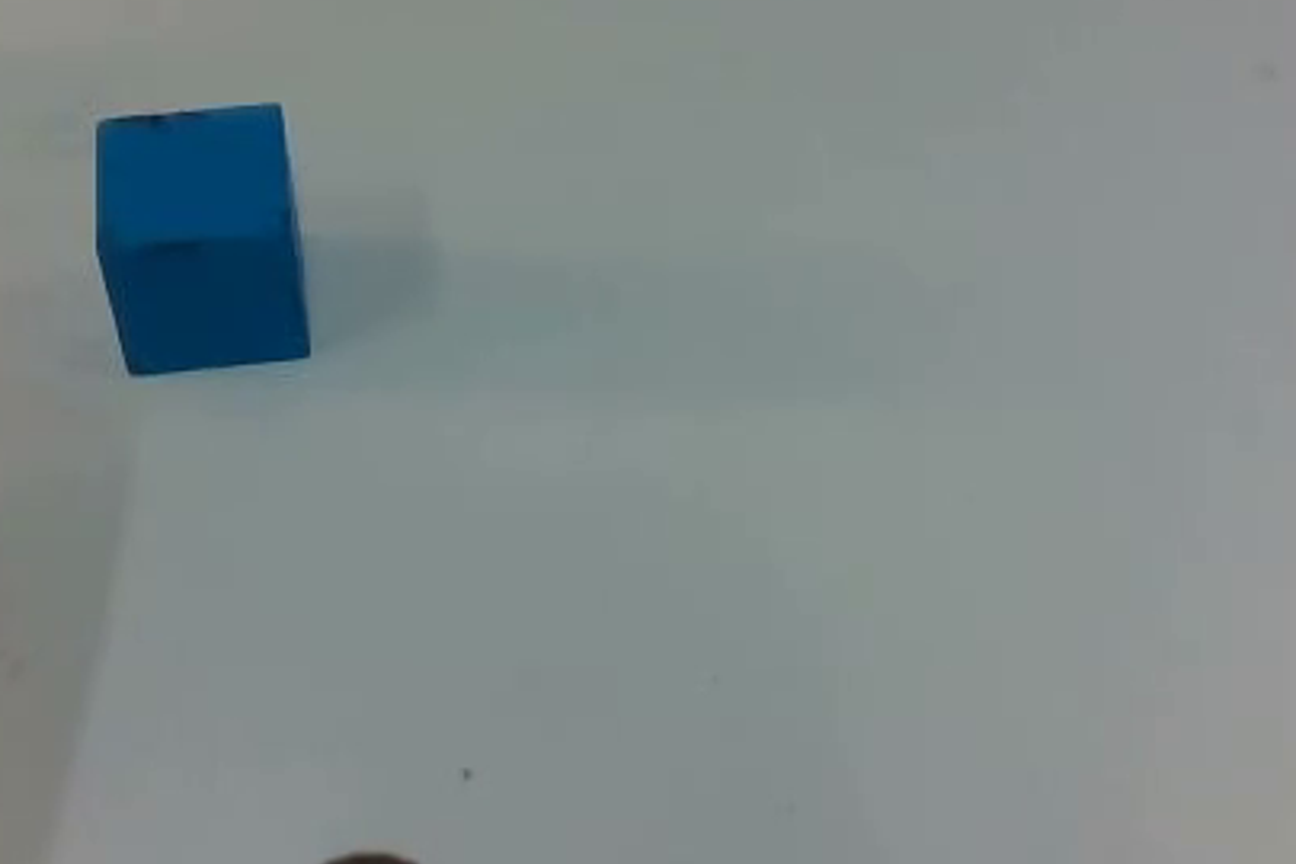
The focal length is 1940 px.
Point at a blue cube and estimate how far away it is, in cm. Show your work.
Pixel: (200, 235)
Edge pixels: (184, 114), (211, 365)
Span in pixels = √((211 - 184)² + (365 - 114)²) = 252 px
Real span ≈ 6.7 cm
Depth = focal length × real span / span in pixels = 1940 × 6.7 / 252 = 51.6 cm
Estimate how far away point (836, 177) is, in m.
0.571
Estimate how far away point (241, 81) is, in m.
0.607
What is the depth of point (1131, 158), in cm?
57.3
